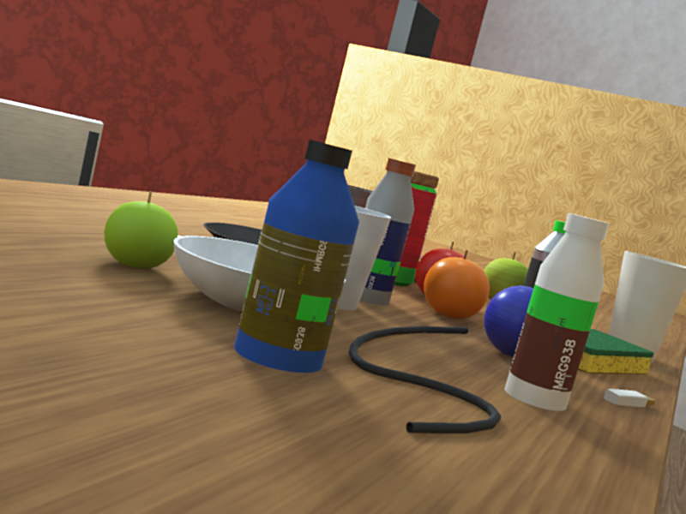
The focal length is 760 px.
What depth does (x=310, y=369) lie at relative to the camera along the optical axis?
506 mm

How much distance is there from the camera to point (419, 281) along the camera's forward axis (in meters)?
0.905

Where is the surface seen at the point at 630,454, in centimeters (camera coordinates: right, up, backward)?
(19.0, -13.1, -50.5)

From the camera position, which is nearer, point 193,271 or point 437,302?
point 193,271

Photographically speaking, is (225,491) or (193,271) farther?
(193,271)

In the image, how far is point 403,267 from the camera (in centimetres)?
94.4

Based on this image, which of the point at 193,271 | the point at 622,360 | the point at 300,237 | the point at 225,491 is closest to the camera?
the point at 225,491

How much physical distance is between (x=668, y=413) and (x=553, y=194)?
0.975 m

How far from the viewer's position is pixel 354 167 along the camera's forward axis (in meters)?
1.764

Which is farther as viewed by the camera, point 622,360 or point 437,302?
point 437,302

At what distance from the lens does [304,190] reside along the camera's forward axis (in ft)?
1.602

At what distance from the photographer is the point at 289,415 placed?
420mm

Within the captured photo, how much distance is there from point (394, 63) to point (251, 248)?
110.6cm

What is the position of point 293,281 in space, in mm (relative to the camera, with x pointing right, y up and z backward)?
(-31, -16, -487)

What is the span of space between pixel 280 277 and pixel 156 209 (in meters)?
0.228

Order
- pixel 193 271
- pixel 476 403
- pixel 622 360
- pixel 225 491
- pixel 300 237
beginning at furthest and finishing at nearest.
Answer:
pixel 622 360
pixel 193 271
pixel 476 403
pixel 300 237
pixel 225 491

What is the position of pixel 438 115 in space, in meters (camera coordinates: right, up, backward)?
(0.210, 0.311, -1.675)

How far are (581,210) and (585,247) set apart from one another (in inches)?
41.14

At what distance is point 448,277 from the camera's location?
31.55 inches

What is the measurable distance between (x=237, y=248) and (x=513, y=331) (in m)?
0.263

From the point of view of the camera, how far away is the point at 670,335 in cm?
113.7

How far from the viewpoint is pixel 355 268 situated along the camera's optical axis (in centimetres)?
72.1

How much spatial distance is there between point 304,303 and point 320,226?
0.051 m
